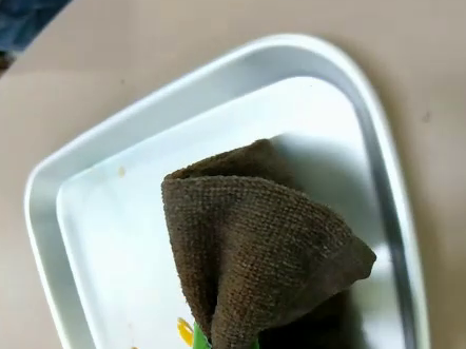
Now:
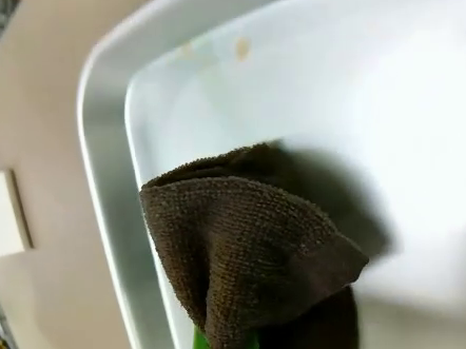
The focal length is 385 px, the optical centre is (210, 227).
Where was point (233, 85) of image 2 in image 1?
[120, 194]
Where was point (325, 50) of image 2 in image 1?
[165, 173]
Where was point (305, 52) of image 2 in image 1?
[155, 174]
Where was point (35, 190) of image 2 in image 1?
out of view
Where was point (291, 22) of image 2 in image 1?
[147, 156]
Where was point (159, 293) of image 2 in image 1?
[91, 334]
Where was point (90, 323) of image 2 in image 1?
out of view
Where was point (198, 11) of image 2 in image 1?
[96, 149]
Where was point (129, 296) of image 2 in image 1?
[69, 337]
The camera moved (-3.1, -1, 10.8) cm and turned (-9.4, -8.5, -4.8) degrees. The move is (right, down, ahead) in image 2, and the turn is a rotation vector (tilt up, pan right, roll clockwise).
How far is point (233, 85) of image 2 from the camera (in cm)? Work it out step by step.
Same point in image 1: (120, 194)
Lens distortion: too large to triangulate
Depth ≈ 16.1 cm
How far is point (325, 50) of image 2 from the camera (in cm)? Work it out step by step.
Same point in image 1: (165, 173)
Lens distortion: too large to triangulate
Depth ≈ 12.6 cm
